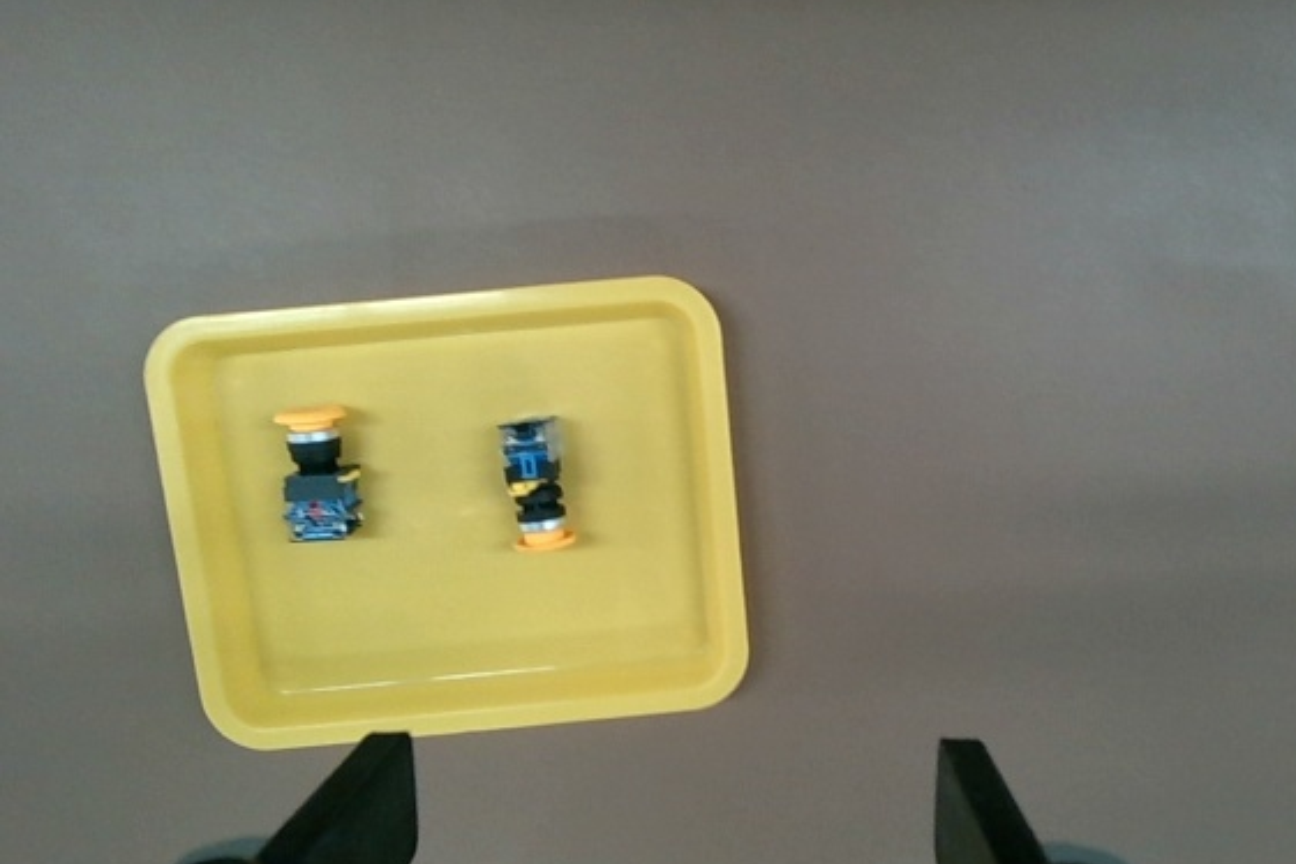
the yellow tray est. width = 0.333 m
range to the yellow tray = 0.567 m
